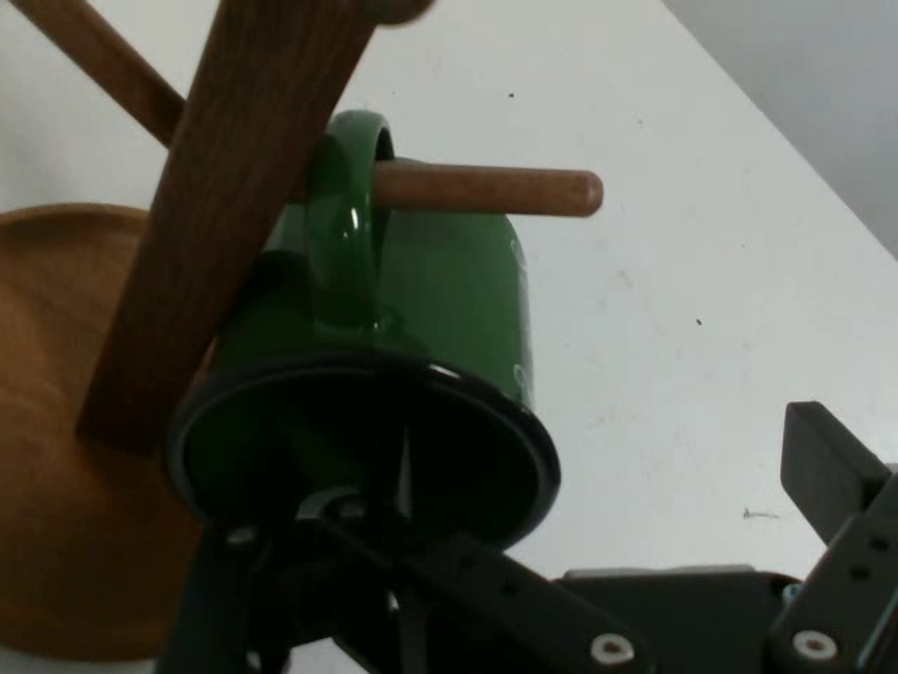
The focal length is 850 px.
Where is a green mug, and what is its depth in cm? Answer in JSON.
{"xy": [372, 357], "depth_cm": 16.2}
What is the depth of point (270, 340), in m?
0.173
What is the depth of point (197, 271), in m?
0.194
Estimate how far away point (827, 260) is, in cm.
52.5
